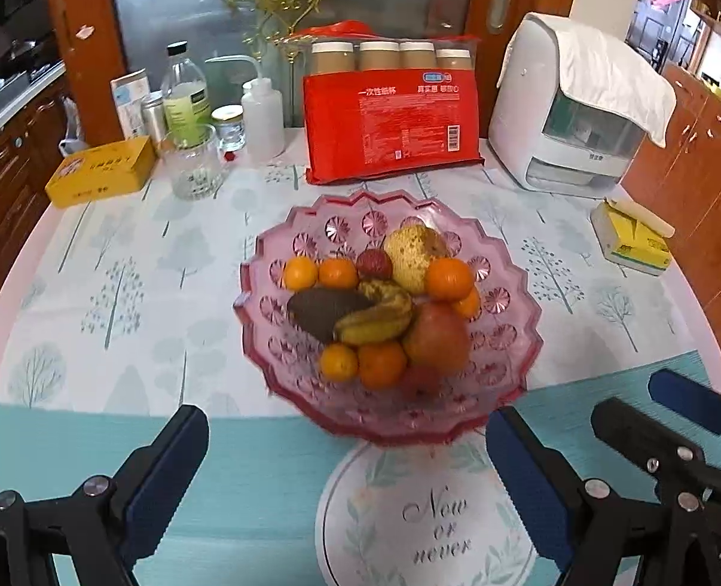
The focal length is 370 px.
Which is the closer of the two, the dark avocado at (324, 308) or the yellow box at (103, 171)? The dark avocado
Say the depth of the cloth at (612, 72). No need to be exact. About 372 mm
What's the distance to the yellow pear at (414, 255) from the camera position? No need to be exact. About 347 mm
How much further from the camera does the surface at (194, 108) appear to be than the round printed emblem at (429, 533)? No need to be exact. About 215 mm
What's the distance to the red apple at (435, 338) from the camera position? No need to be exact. About 306 mm
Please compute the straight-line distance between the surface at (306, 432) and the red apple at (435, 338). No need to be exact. About 138 mm
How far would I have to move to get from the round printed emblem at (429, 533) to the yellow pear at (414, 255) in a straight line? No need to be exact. About 253 mm
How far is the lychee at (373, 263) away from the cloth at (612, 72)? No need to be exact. About 470 mm
